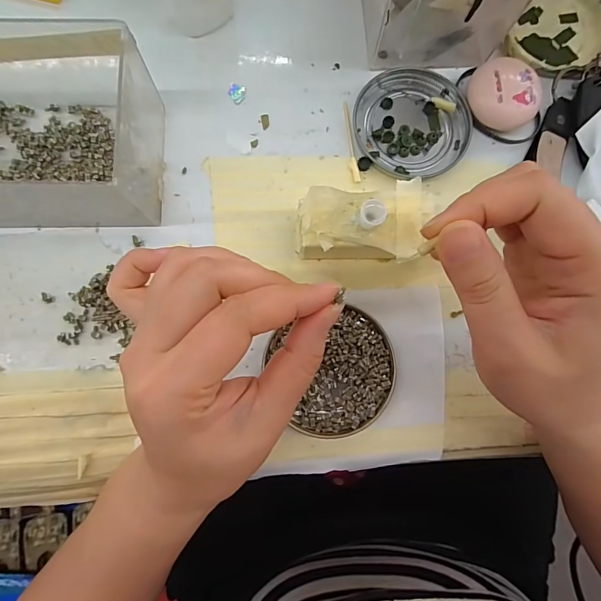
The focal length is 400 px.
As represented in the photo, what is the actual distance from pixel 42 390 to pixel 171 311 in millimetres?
145

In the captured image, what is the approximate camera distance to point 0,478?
0.776ft

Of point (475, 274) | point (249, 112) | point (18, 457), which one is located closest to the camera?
point (475, 274)

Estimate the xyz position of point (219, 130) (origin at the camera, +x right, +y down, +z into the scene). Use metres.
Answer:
(-0.055, -0.116, 0.269)

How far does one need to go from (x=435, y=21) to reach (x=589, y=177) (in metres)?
0.142

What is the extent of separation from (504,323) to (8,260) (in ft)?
0.926

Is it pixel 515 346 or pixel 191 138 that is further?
pixel 191 138

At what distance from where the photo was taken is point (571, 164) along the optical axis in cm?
26.5

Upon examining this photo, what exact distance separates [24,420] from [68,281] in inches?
3.28

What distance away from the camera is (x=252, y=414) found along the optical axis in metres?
0.167

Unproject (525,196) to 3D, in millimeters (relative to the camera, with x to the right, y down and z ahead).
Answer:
(80, -37, 139)

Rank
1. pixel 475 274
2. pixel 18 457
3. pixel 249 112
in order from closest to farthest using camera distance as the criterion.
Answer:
pixel 475 274 → pixel 18 457 → pixel 249 112

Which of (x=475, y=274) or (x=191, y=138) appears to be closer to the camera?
(x=475, y=274)

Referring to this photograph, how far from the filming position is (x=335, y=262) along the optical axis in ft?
0.854

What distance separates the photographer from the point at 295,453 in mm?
245

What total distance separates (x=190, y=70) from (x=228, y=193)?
0.310ft

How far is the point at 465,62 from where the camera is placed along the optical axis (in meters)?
0.277

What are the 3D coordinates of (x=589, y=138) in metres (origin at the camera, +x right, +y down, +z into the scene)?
(0.189, -0.106, 0.252)

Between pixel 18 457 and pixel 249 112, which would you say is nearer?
pixel 18 457

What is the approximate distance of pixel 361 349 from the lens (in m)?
0.242

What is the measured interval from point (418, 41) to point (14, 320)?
12.41 inches

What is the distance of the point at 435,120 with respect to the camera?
0.272m

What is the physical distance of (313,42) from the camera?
281mm
